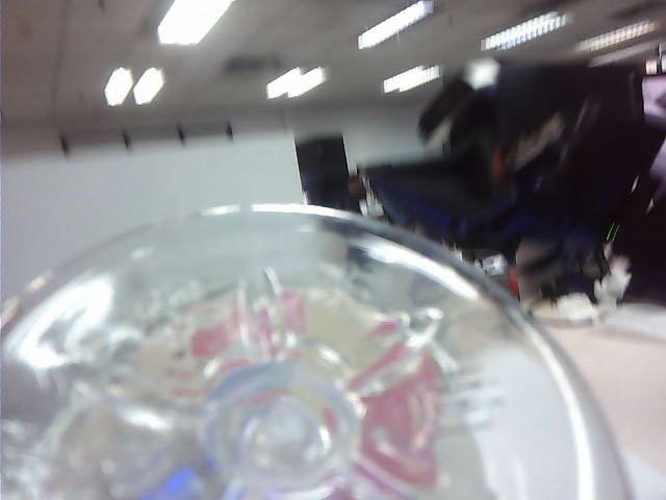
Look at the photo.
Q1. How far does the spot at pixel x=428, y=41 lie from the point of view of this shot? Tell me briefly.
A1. In camera coordinates, the spot at pixel x=428, y=41 has a depth of 511.6 cm.

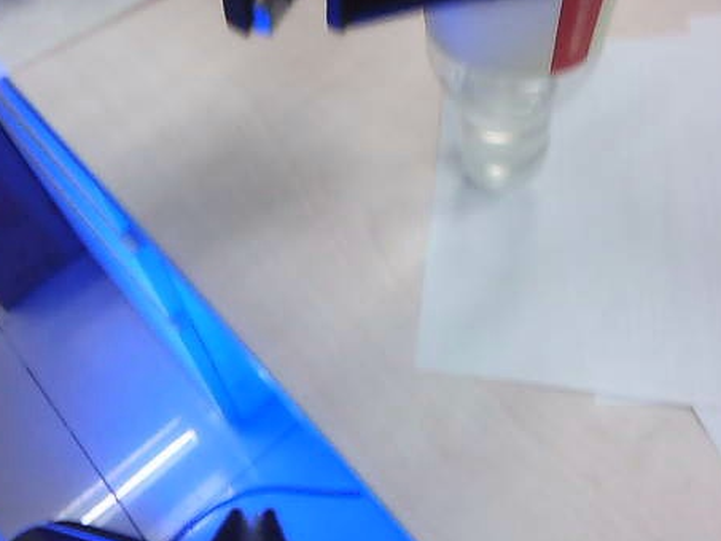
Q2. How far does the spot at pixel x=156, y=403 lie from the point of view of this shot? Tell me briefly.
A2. In camera coordinates, the spot at pixel x=156, y=403 has a depth of 118.1 cm.

